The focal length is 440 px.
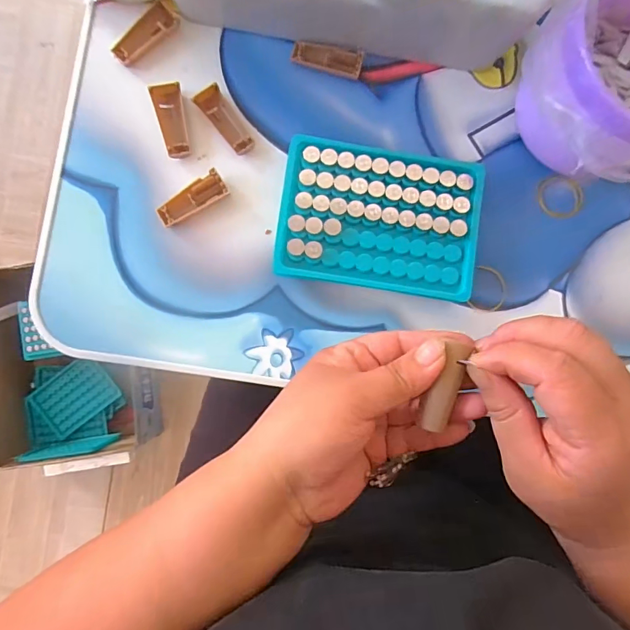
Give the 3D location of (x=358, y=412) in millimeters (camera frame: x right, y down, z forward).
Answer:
(21, 47, 211)

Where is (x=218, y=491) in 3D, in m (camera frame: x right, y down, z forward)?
(-0.046, 0.084, 0.208)

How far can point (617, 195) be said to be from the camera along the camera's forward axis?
0.316 meters

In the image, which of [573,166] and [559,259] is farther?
[559,259]

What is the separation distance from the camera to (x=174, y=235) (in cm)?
30.3

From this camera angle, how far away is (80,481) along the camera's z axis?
0.797 m

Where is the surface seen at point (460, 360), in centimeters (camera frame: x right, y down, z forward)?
(7.5, 2.4, 22.4)

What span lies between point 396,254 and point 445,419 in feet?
0.377

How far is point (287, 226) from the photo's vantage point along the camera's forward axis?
28.8 centimetres

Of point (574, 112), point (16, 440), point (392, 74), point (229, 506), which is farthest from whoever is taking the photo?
point (16, 440)

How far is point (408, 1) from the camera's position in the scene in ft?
0.860

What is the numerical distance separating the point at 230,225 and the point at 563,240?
23.8cm

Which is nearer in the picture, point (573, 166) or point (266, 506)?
point (266, 506)

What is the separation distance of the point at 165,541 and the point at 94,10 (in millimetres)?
352

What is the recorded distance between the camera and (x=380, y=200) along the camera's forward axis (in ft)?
0.951

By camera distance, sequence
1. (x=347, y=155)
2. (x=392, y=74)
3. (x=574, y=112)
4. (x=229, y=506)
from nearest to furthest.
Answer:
(x=229, y=506) < (x=574, y=112) < (x=347, y=155) < (x=392, y=74)

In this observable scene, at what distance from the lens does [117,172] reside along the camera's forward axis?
11.97 inches

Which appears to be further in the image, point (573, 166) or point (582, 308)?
point (582, 308)

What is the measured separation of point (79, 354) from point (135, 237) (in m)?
0.087

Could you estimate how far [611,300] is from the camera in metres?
0.310

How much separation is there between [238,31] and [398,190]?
16.6 centimetres

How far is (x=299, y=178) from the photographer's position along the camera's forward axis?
287mm

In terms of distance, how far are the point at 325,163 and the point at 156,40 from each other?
154 mm
